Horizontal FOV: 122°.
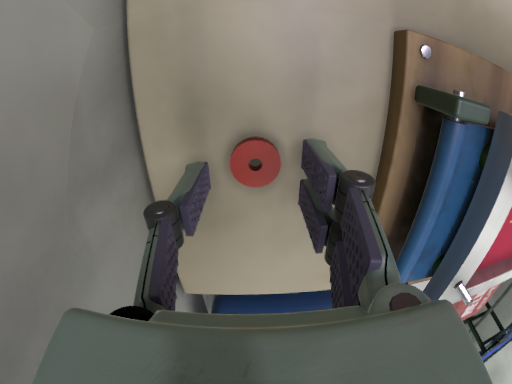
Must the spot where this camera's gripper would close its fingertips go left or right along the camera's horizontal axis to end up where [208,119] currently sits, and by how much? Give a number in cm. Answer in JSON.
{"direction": "left", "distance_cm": 3.0}

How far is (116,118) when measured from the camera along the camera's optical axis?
124 mm

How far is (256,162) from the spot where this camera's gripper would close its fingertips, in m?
0.039

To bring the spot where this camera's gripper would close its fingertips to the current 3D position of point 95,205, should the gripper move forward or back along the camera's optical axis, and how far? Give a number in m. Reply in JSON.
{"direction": "back", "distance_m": 0.025}

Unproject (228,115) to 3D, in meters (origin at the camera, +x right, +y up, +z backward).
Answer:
(-0.018, 0.049, -0.148)

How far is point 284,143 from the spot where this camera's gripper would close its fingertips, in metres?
0.045

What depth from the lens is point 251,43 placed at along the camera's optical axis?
12.5cm

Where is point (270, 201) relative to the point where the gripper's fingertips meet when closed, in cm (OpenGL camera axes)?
(1.1, -1.0, -5.1)

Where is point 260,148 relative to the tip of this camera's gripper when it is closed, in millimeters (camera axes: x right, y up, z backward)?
(3, 25, -21)

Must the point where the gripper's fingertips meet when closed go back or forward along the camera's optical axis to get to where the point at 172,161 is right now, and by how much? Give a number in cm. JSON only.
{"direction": "forward", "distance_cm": 3.3}

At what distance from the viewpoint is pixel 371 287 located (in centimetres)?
5.1

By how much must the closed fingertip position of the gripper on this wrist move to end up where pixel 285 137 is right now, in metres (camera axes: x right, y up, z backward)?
(0.020, 0.034, -0.025)

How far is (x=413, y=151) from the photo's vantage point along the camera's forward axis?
14.1 cm

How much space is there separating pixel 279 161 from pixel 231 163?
0.031 metres

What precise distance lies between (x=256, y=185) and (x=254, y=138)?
3.3 cm

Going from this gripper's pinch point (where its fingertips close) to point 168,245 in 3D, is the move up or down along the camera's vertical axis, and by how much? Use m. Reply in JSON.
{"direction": "down", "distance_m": 0.022}

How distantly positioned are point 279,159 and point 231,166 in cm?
3.2

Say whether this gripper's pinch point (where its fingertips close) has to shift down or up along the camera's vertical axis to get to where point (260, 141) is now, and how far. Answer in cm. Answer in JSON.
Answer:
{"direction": "up", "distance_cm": 2.9}

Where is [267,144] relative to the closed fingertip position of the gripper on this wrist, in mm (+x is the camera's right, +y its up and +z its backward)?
(8, 28, -20)

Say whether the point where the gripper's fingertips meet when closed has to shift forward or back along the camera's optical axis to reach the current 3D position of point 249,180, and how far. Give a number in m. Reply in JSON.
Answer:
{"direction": "forward", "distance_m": 0.032}
